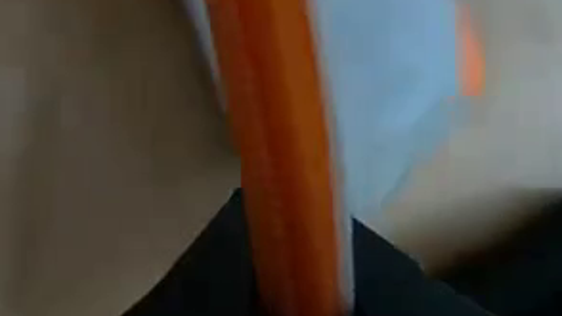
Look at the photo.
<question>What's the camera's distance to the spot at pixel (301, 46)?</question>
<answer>6.0cm</answer>
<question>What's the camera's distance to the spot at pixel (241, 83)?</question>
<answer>6.1cm</answer>
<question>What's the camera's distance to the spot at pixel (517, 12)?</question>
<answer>30.8cm</answer>
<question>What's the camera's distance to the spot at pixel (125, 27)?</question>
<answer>15.7cm</answer>
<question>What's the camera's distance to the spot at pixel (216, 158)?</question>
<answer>17.9cm</answer>
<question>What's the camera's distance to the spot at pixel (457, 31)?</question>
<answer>26.5cm</answer>
